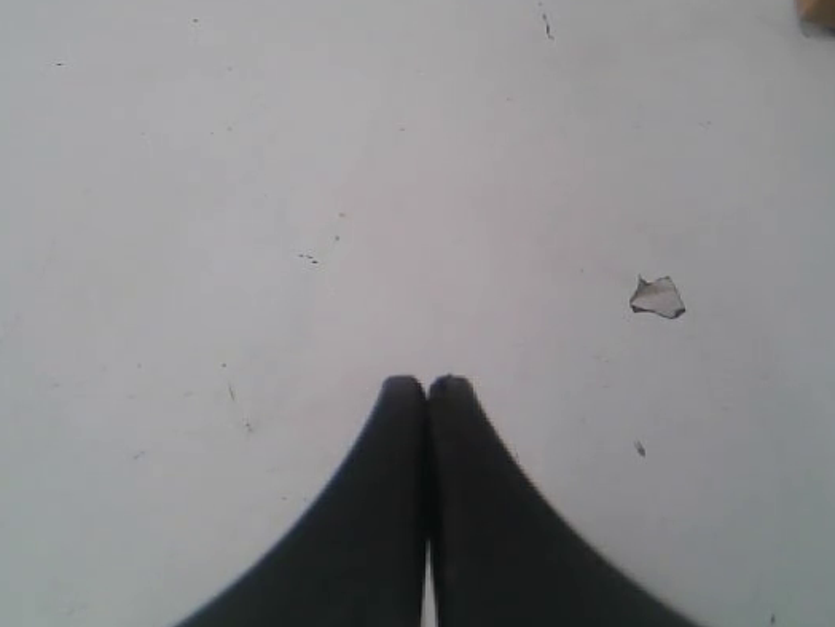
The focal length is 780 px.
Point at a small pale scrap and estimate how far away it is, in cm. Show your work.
Position in the image: (657, 295)
Edges: (631, 297), (679, 297)
Apparent span = 679 - 631 = 48 px
Real span ≈ 1.9 cm
Distance from the camera = focal length × real span / apparent span = 780 × 1.9 / 48 = 30.9 cm
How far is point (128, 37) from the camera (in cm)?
45.9
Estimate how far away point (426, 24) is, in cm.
47.4
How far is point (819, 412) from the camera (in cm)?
27.4
